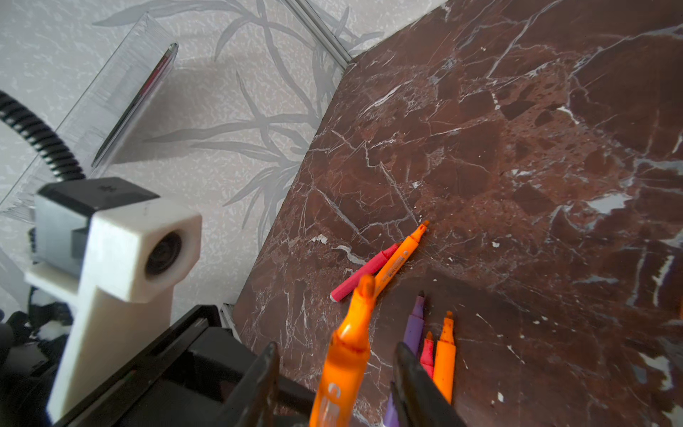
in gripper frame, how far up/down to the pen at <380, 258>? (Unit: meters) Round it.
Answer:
down by 0.09 m
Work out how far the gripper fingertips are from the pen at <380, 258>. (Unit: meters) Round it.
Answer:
approximately 0.21 m
